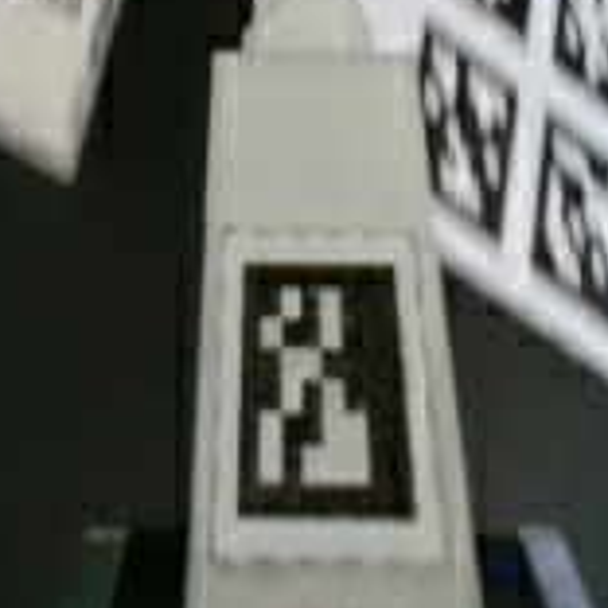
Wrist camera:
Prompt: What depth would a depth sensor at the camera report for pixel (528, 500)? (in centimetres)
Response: 25.0 cm

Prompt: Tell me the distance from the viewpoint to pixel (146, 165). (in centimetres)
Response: 22.2 cm

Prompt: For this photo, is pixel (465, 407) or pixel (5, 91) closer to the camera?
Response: Pixel (5, 91)

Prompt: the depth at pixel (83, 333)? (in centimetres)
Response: 20.8 cm

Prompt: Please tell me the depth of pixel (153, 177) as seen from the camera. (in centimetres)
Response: 22.2 cm

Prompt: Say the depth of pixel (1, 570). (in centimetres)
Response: 19.1 cm

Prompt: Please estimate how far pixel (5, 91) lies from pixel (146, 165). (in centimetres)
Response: 5.0 cm

